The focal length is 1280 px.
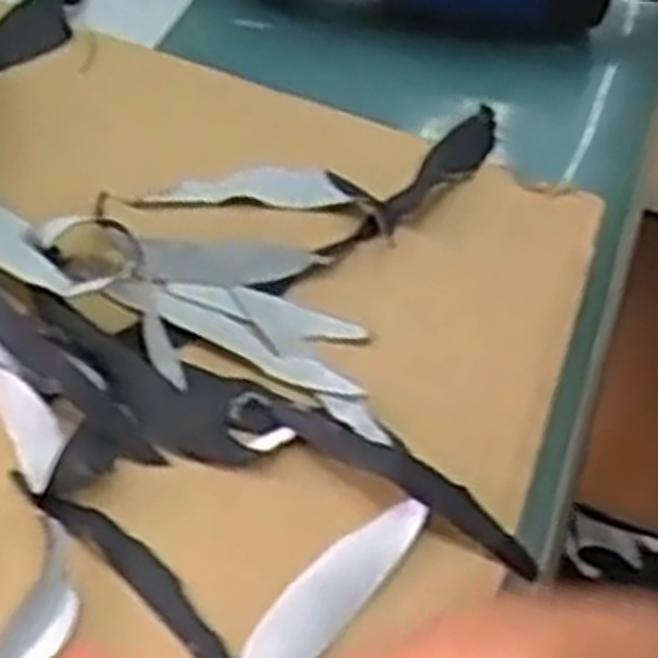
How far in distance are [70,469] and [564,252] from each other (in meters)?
0.19

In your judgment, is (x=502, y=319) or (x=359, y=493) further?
(x=502, y=319)

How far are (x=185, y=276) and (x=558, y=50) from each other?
0.715 ft

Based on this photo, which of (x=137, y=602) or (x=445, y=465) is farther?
(x=445, y=465)

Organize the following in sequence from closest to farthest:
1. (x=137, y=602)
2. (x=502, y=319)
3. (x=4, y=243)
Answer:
(x=137, y=602)
(x=4, y=243)
(x=502, y=319)

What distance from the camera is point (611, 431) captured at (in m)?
1.07

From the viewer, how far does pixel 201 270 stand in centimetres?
40.1

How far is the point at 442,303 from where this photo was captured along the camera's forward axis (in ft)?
1.39

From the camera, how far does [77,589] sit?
0.33m

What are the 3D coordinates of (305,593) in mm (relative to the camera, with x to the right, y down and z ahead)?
(-7, 69, 341)

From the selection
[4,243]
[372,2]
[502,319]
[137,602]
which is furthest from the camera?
[372,2]

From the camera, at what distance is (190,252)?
400 millimetres

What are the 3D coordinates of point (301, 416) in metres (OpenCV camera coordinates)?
(-0.008, 0.025, 0.373)

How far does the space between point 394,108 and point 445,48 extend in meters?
0.03

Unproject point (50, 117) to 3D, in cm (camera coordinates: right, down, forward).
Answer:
(-10.3, -7.8, 46.1)

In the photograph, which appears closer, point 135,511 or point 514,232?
point 135,511

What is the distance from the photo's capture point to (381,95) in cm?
54.3

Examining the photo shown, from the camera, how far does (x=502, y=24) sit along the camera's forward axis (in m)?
0.53

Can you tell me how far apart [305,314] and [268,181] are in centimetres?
5.6

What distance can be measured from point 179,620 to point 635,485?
846 millimetres

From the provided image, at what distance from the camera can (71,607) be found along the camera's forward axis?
328 millimetres

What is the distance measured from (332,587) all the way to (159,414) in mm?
70

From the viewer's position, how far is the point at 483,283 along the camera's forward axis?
0.43m
